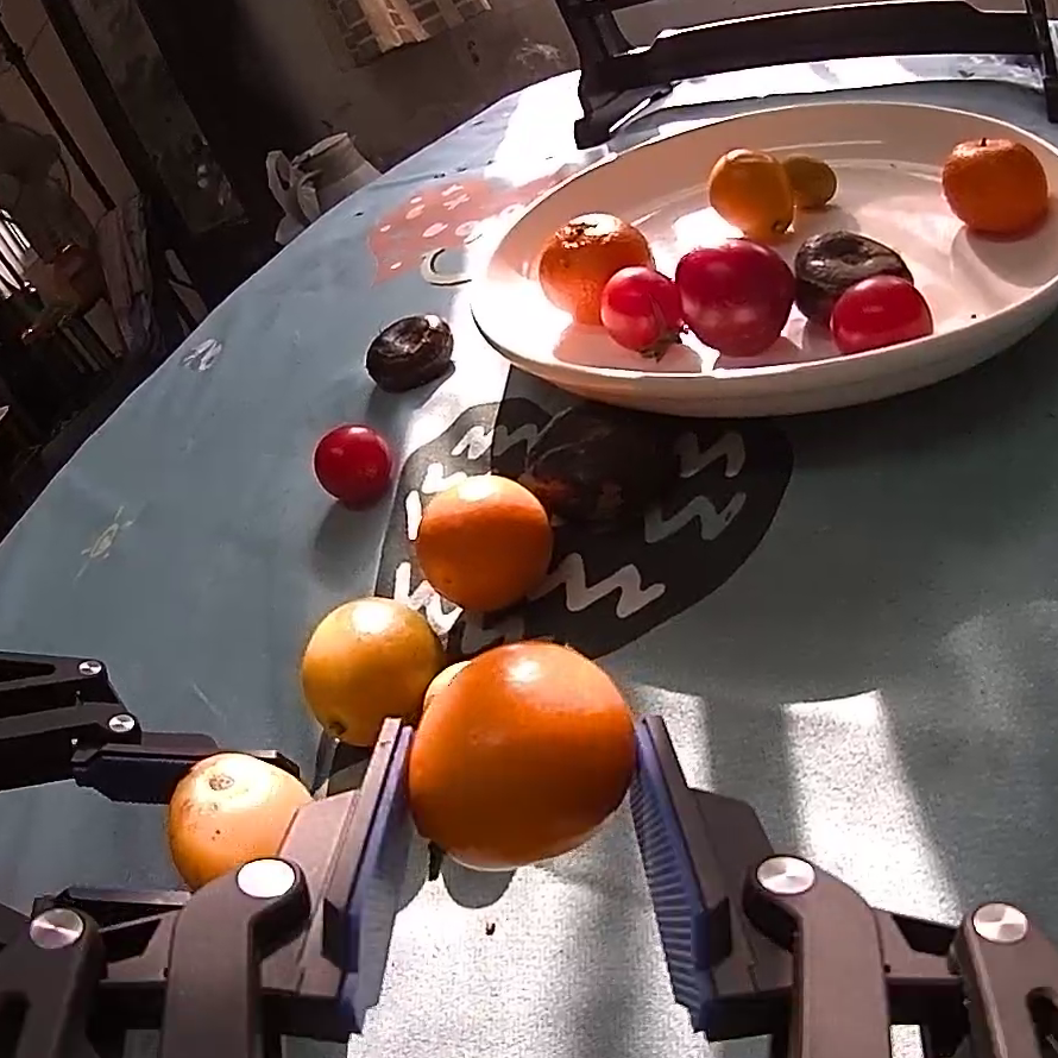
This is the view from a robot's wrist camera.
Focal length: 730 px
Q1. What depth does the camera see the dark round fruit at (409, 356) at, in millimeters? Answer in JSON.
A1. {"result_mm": 319}

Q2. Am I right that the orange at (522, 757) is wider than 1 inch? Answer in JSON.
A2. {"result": true}

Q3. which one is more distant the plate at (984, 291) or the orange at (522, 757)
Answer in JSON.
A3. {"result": "plate"}

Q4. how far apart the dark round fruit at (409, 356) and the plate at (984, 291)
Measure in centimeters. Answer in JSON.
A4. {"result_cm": 24.0}

